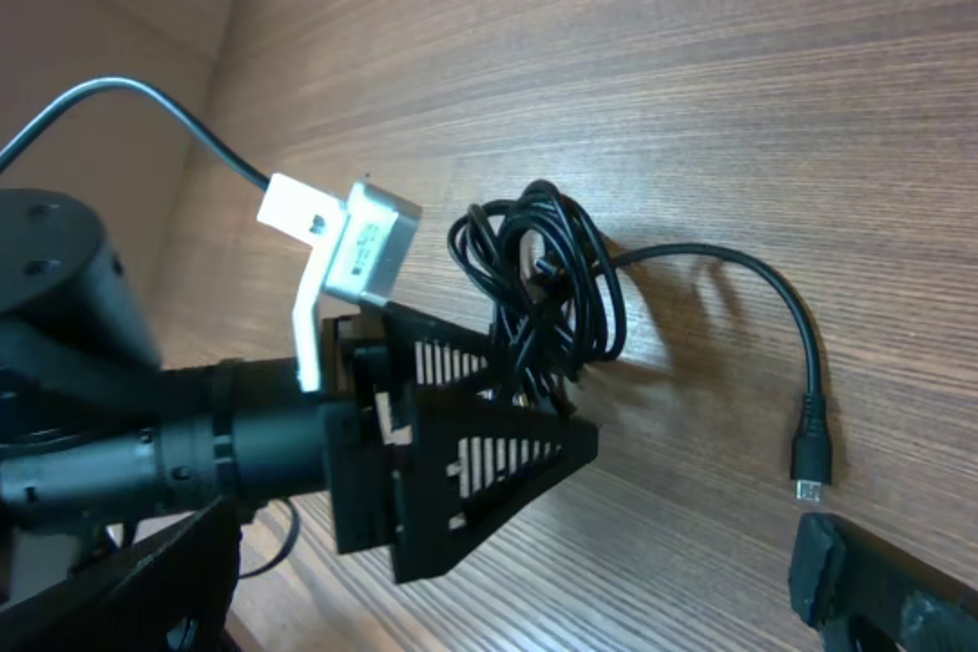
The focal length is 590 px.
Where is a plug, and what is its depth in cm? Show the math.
Position in the image: (810, 442)
Edge pixels: (811, 393), (811, 500)
Apparent size = 500 - 393 = 107 px
Physical size ≈ 4.5 cm
Distance from the camera = focal length × physical size / apparent size = 590 × 4.5 / 107 = 24.8 cm
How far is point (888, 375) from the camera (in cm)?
24.0
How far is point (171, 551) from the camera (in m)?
0.077
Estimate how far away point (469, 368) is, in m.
0.303
